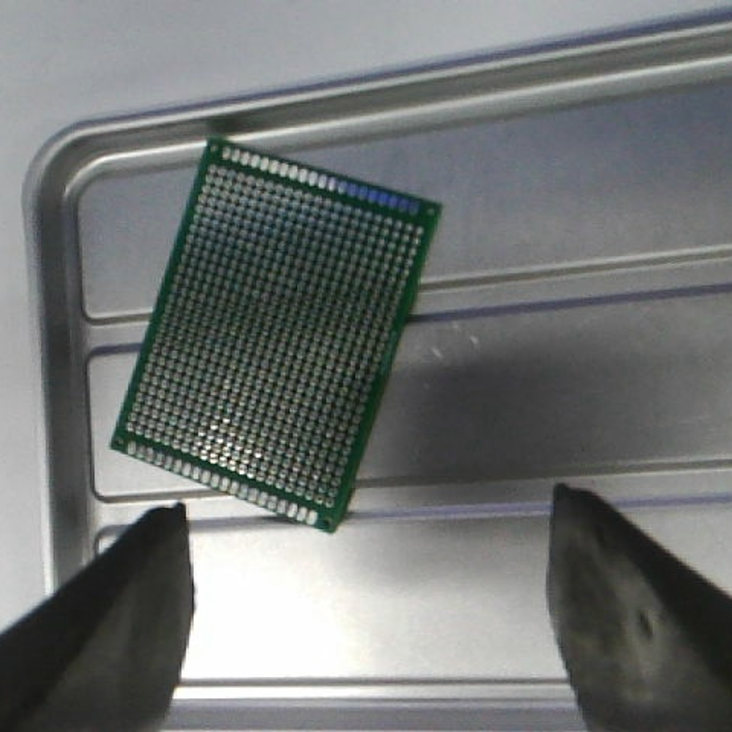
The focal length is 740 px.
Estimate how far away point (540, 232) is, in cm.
16.2
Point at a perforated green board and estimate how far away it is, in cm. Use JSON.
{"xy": [290, 288], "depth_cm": 17.5}
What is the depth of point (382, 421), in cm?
16.9
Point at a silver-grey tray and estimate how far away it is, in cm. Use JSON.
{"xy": [629, 327], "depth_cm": 15.9}
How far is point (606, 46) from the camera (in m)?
0.155
